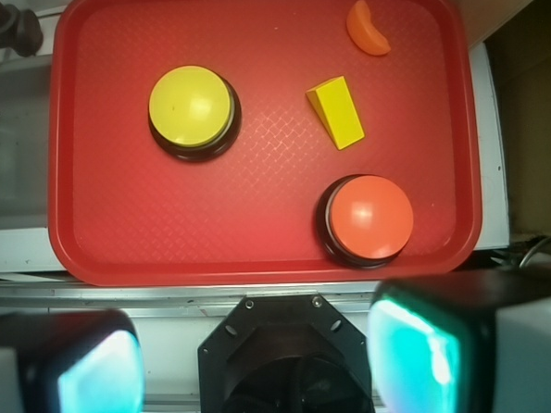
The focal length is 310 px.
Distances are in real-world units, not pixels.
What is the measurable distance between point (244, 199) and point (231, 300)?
95mm

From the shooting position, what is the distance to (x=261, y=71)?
0.989ft

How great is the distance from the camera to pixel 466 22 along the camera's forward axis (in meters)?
0.308

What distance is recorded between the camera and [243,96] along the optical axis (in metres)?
0.298

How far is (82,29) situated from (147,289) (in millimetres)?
272

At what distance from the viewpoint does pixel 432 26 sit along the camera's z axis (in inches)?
12.63

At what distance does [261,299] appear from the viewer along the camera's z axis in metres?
0.267

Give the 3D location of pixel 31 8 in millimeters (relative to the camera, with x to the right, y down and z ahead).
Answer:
(-259, -214, 286)

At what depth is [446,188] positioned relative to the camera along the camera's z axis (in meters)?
0.306

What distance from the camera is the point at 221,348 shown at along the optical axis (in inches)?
10.12

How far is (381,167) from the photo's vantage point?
0.303m

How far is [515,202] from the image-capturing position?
1.014 ft

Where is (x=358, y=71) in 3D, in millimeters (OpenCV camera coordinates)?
(84, -135, 309)

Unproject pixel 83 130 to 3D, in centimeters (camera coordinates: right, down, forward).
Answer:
(-18.6, -7.5, 28.3)

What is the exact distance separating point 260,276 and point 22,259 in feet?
0.764

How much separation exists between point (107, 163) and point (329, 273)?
0.233 meters

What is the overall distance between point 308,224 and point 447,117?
181mm

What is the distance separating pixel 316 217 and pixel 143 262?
0.554 ft
